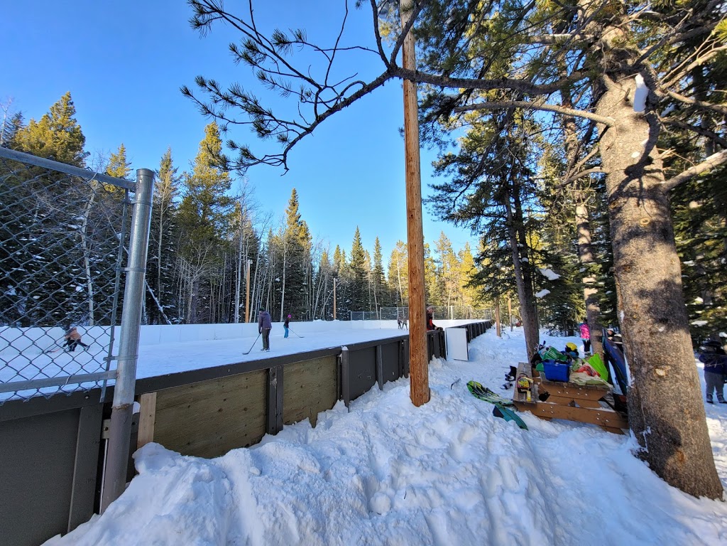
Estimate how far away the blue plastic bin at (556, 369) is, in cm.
431.6
